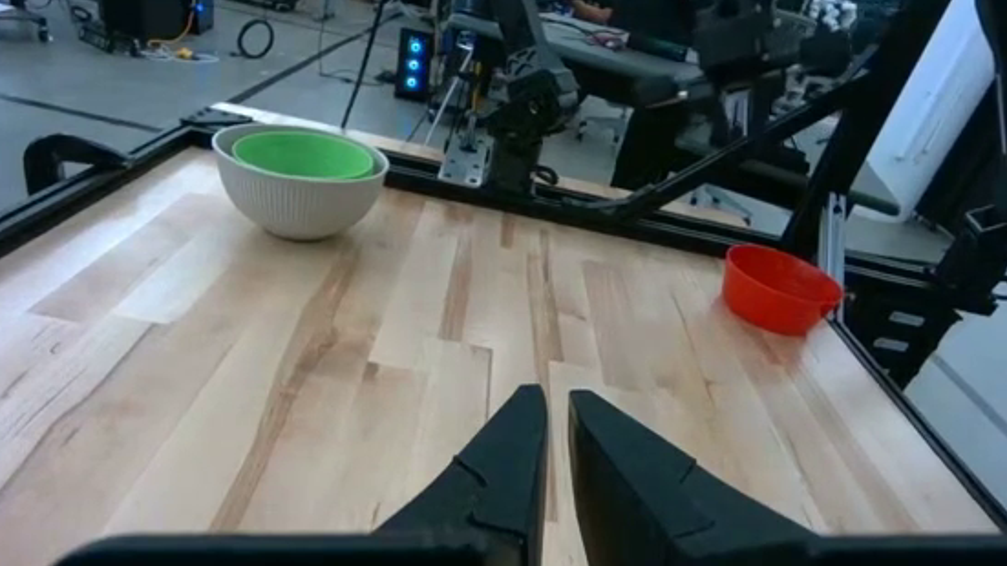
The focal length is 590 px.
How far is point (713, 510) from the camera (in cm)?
6.2
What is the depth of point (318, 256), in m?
0.516
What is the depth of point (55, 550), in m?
0.257
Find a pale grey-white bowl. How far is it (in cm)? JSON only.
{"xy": [296, 190], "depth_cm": 47.1}
